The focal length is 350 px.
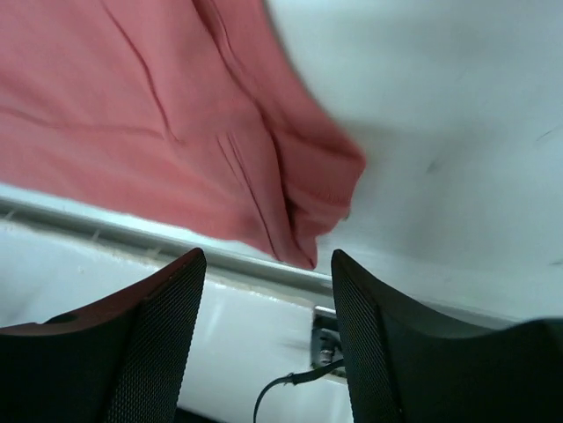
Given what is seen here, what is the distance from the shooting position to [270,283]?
0.236m

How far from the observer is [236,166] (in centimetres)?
14.4

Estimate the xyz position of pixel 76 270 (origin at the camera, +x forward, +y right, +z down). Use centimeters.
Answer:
(31.8, -19.2, 4.9)

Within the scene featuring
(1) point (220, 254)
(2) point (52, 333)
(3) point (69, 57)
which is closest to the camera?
(2) point (52, 333)

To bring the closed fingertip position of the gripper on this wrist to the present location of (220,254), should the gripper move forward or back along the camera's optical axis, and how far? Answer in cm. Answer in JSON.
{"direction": "forward", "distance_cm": 8.0}

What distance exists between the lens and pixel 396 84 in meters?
0.111

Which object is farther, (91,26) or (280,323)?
(280,323)

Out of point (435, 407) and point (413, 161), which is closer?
point (435, 407)

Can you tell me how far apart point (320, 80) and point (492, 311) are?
0.500 ft

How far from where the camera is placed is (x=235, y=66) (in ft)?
0.389

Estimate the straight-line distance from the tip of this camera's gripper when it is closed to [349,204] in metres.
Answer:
0.042

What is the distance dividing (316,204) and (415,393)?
0.318ft

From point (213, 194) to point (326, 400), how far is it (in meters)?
0.300

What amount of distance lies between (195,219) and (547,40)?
0.524 feet

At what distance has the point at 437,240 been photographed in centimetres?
15.6

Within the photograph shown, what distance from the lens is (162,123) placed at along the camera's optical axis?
0.141 meters

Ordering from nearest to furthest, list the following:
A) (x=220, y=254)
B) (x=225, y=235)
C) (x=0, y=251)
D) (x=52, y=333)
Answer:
(x=52, y=333) → (x=225, y=235) → (x=220, y=254) → (x=0, y=251)

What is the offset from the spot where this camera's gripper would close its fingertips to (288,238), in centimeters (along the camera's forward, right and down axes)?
(1.4, 0.9, -0.6)

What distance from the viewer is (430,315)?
8.0 centimetres

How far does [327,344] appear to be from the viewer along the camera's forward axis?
0.268 m

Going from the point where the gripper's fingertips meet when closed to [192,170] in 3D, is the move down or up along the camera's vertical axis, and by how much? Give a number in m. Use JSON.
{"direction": "up", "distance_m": 0.038}

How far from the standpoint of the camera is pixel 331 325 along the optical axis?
0.244m

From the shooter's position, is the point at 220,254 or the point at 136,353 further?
the point at 220,254

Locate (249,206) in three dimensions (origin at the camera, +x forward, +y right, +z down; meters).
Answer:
(0.160, -0.015, -0.005)

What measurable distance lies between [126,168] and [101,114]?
31mm

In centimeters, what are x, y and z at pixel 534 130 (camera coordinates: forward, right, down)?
(10.8, 8.0, -2.7)

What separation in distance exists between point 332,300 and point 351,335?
0.120 meters
